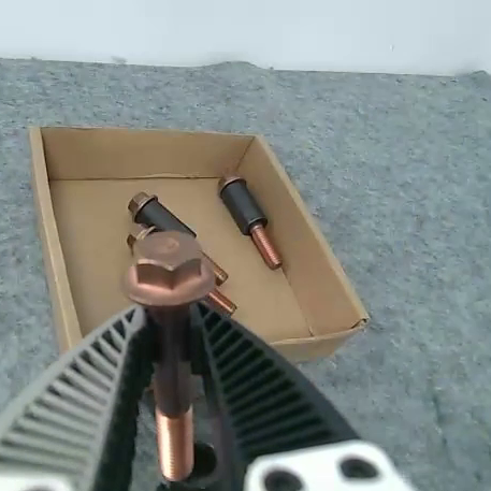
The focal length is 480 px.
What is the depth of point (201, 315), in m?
0.12
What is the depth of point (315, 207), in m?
0.45
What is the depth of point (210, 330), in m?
0.12
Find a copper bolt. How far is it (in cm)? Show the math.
Pixel: (258, 233)
Endpoints: (254, 226), (276, 268)
Size in pixels = √((276 − 254)² + (268 − 226)²) = 47 px
Actual size ≈ 3.9 cm
Depth = focal length × actual size ÷ size in pixels = 480 × 3.9 ÷ 47 = 39.8 cm
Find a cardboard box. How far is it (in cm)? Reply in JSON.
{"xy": [303, 306], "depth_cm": 36.9}
